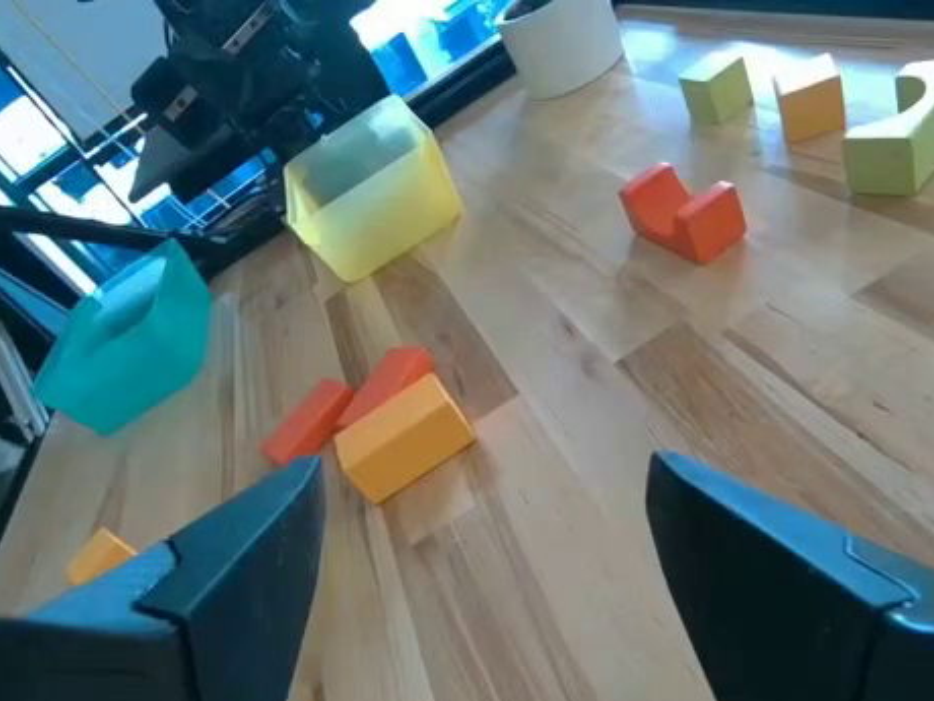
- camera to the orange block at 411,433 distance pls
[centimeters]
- I'd estimate 31.3 centimeters.
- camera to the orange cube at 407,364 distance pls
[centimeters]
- I'd estimate 37.6 centimeters.
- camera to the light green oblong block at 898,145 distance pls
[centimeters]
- I'd estimate 28.0 centimeters.
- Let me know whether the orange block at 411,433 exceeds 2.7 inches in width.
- No
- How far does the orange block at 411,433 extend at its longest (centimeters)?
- 6.1 centimeters, roughly.
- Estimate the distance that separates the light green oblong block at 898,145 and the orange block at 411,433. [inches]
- About 9.7 inches, straight-line.
